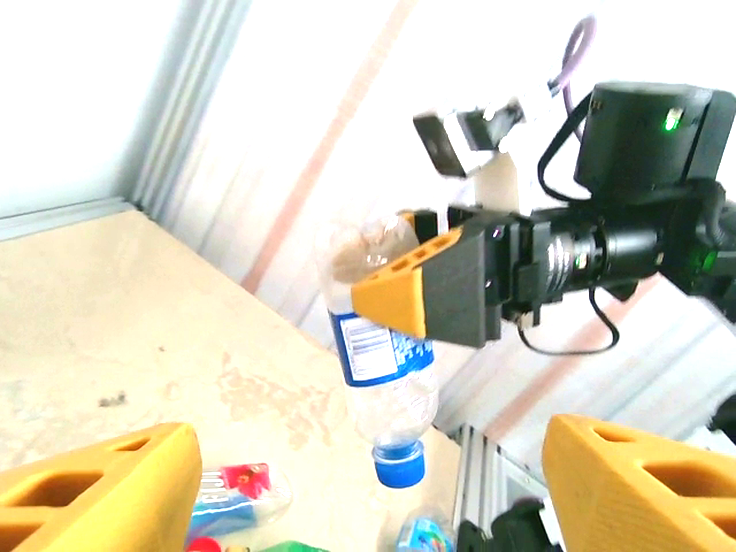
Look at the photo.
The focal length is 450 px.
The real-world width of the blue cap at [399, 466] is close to 3cm.
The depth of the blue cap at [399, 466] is 26cm.
